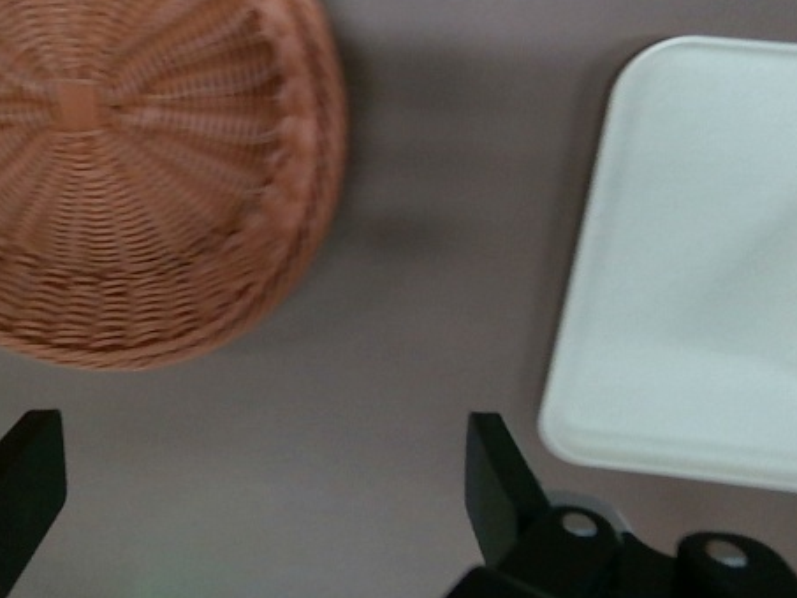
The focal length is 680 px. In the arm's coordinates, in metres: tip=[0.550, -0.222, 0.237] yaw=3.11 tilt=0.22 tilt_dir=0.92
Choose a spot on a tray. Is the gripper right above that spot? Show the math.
Tray: at (702, 261)
Spot straight below the gripper: (341, 182)
Error right in the image ≈ 0.200 m
Error up in the image ≈ -0.059 m
Image right, in the arm's axes = (cos(yaw), sin(yaw)) = (cos(3.11), sin(3.11)) = (-1.000, 0.032)
Image up, in the arm's axes = (-sin(yaw), cos(yaw)) = (-0.032, -1.000)
Move = error right × image right + error up × image up = 0.200 × (-1.000, 0.032) + (-0.059) × (-0.032, -1.000) = (-0.198, 0.065) m
Target = tip + move = (0.550, -0.222) + (-0.198, 0.065) = (0.352, -0.157) m
Distance to move = √((-0.198)² + 0.065²) = 0.208 m
Lined up (within 0.02 m)? 0.208 ≥ 0.02, so no
